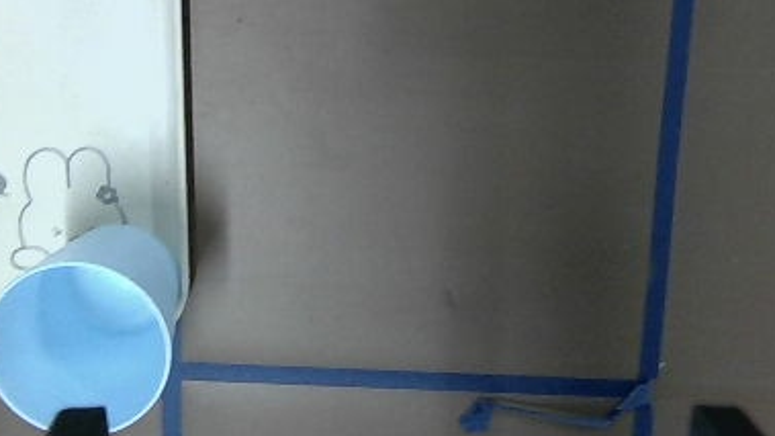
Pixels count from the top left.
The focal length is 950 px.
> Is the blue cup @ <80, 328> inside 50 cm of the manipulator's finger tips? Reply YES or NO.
YES
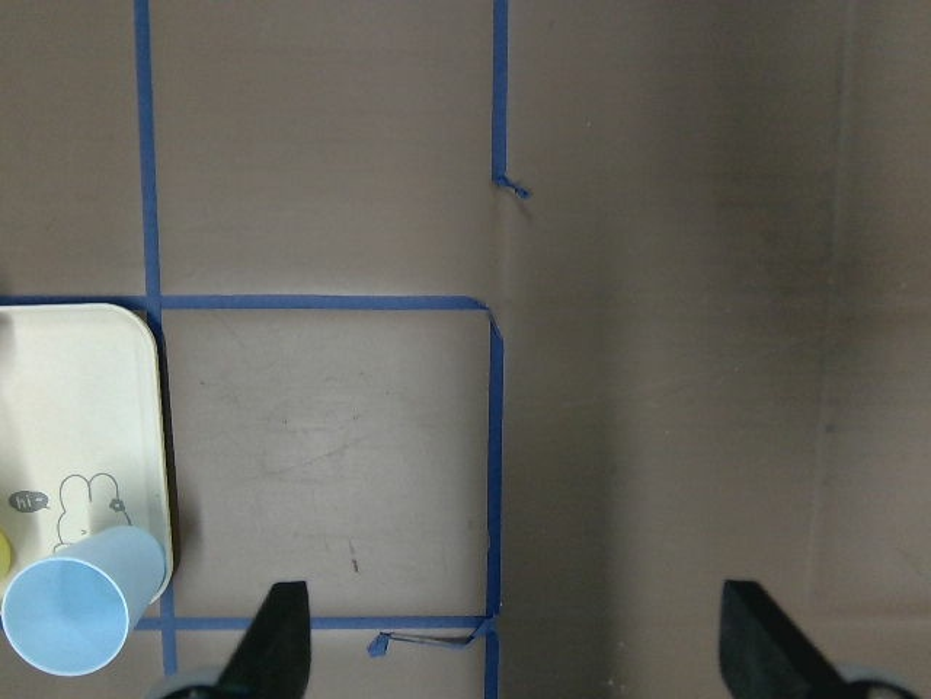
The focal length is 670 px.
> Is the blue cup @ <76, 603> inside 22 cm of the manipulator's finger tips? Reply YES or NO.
NO
